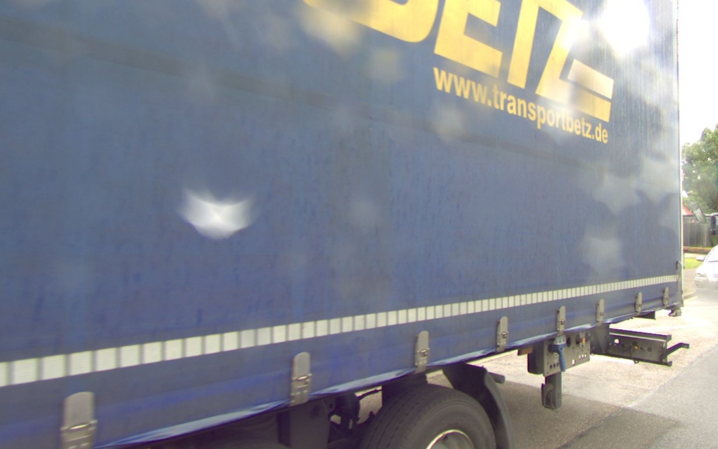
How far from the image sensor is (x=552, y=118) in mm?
2629

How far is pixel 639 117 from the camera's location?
344 centimetres

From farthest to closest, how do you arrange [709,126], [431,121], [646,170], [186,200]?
[709,126], [646,170], [431,121], [186,200]

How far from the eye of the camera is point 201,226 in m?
1.22

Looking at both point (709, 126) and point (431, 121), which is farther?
point (709, 126)

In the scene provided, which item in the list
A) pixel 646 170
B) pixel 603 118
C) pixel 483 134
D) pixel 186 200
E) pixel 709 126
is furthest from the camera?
pixel 709 126

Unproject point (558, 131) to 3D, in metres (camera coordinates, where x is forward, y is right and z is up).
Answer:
(2.68, 1.10, 0.49)

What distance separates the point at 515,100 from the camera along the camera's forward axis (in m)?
2.38

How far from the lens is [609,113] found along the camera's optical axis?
3105 mm

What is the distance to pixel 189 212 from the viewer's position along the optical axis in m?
1.19

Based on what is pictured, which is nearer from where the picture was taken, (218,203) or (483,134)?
(218,203)

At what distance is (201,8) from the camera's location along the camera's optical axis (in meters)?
1.23

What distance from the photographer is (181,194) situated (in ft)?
3.87

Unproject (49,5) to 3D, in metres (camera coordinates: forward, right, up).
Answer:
(1.03, -0.65, 0.44)

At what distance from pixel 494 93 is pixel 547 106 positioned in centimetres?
71

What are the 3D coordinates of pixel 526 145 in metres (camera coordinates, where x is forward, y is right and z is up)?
(2.45, 0.84, 0.38)

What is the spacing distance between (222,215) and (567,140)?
7.16 feet

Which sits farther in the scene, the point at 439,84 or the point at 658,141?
the point at 658,141

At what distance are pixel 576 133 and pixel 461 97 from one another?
1282 mm

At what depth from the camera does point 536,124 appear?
2.53 m

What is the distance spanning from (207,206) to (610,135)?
271 cm

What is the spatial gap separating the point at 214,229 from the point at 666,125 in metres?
3.84

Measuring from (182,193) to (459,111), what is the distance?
128 cm
